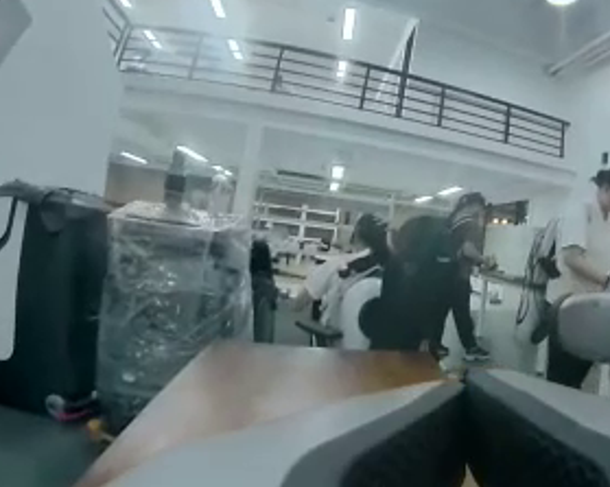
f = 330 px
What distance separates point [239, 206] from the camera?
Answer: It's about 4.674 meters away.
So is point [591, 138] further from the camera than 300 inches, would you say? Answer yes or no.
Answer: No.
